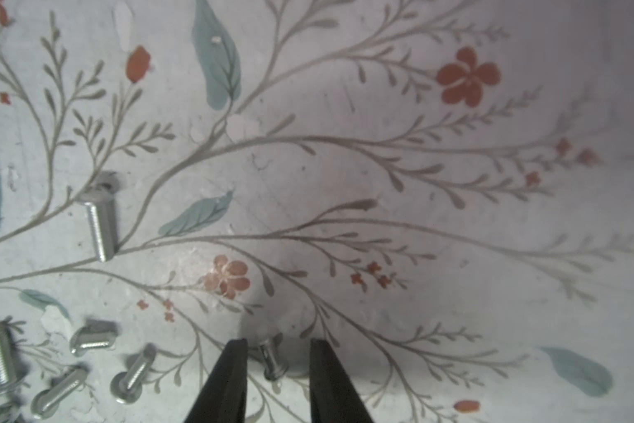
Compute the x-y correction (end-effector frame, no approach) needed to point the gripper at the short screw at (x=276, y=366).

Left by 1 millimetre / down by 7 millimetres

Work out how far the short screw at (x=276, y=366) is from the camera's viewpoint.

Approximately 100 millimetres

